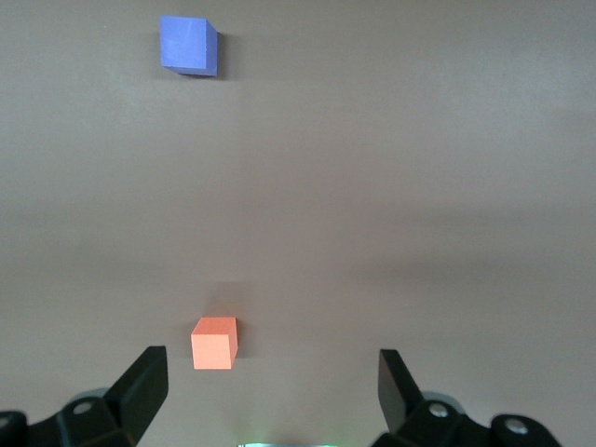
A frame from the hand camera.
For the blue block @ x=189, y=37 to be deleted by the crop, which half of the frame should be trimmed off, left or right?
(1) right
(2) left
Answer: (2) left
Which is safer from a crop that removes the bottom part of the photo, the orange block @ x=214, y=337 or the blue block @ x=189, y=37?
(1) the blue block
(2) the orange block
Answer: (1) the blue block
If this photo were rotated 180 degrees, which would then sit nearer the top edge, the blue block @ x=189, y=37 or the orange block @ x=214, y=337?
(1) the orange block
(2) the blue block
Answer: (1) the orange block
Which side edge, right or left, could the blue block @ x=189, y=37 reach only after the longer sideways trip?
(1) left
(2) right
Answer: (2) right
